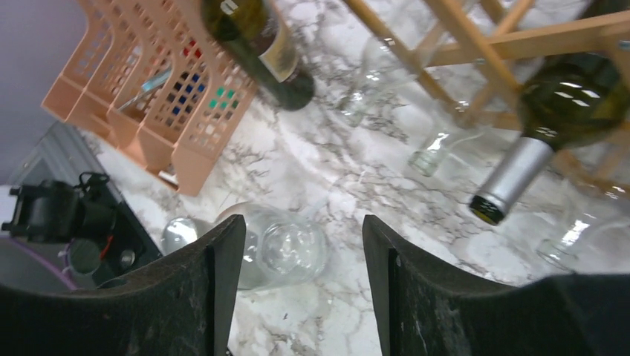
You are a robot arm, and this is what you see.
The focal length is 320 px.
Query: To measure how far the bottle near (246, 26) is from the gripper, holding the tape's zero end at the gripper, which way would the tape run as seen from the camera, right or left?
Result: left
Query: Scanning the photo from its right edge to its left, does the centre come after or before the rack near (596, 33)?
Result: after
